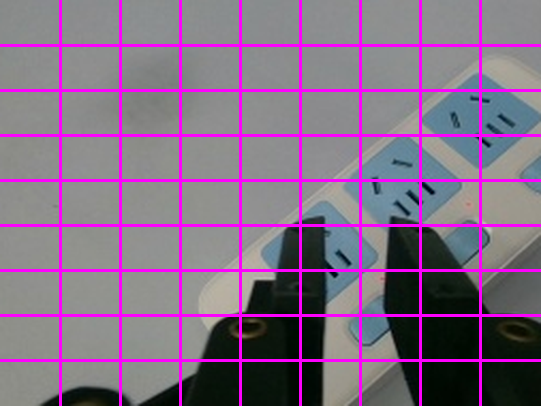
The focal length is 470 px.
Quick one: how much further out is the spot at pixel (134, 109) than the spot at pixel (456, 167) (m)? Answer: 0.103m
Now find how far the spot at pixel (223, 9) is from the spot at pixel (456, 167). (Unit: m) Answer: 0.186m
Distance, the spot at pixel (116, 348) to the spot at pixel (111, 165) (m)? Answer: 0.100m
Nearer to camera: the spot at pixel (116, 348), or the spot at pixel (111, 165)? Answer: the spot at pixel (116, 348)
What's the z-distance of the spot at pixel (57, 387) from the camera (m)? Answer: 0.216m
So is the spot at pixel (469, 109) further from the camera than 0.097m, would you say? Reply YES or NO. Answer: YES
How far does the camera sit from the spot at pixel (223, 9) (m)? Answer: 0.290m
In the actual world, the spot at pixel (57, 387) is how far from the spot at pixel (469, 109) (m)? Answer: 0.217m
